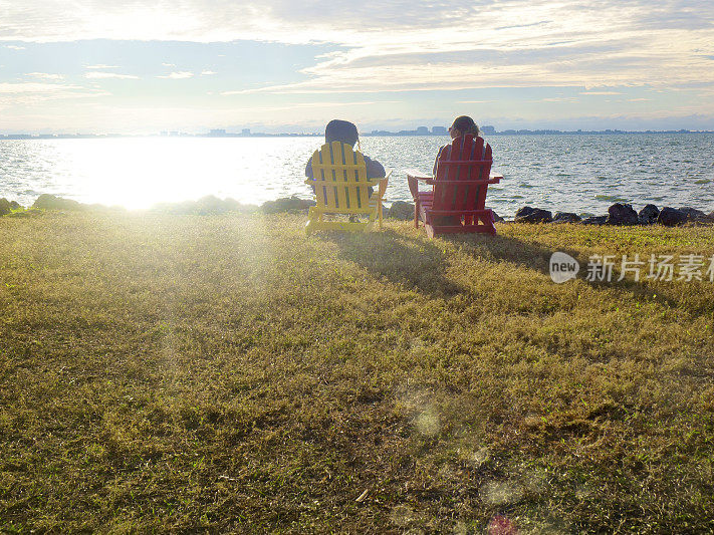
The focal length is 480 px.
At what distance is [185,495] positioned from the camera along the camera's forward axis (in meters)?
2.87

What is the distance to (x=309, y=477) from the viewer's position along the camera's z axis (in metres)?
2.98

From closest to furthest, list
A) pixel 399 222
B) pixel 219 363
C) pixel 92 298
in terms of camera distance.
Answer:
pixel 219 363, pixel 92 298, pixel 399 222

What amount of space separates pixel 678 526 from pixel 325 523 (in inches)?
73.4

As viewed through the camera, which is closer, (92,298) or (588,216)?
(92,298)

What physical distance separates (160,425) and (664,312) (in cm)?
476

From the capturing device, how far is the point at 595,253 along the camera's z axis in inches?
278

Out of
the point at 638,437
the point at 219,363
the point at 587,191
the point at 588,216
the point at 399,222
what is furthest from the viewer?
the point at 587,191

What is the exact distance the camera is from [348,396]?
3689mm

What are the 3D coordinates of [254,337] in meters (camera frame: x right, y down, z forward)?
(-0.98, 0.67, 4.67)

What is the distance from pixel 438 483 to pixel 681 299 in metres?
3.88

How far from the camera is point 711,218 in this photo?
14.7 meters

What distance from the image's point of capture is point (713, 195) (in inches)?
941

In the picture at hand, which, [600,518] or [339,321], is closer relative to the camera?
[600,518]

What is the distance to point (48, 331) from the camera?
490 centimetres

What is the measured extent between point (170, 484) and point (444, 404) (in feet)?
6.19

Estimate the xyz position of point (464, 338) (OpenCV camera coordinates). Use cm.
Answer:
(100, 66, 448)

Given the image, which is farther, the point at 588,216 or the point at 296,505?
the point at 588,216

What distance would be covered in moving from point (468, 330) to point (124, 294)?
4038 mm

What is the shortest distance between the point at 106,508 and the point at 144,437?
61cm

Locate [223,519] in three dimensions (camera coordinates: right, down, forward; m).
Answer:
(-0.74, 1.40, 2.71)

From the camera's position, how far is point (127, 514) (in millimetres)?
2751

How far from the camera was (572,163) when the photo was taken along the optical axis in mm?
49568
